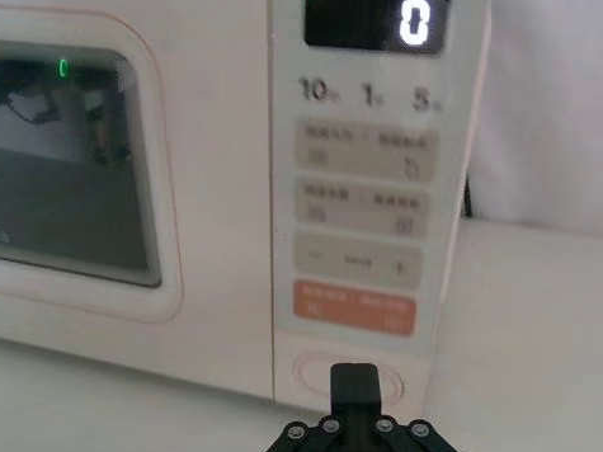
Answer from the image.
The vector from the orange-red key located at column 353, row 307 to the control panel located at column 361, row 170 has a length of 71 mm.
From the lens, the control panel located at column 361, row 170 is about 208 mm away.
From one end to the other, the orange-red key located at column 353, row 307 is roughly 59 mm.
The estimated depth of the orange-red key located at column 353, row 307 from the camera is 239 mm.
